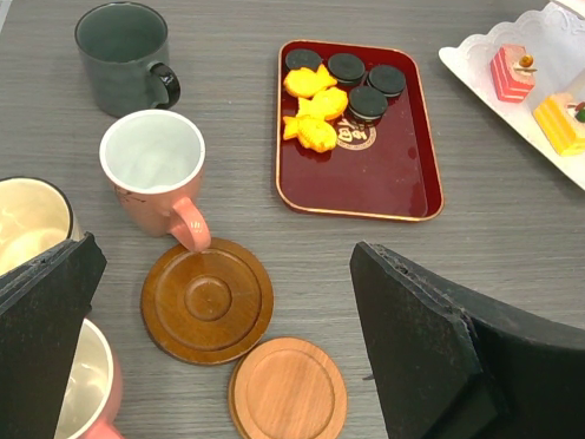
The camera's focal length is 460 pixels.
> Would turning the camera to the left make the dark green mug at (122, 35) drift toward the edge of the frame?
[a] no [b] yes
a
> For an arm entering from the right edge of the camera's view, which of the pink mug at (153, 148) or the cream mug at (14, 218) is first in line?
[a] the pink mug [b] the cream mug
a
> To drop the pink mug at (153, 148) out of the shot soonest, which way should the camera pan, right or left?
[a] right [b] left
a
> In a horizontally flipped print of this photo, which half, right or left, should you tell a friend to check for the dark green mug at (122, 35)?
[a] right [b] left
a
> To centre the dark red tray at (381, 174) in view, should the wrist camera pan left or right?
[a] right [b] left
a
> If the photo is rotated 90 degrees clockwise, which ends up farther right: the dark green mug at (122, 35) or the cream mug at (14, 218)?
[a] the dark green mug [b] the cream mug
a
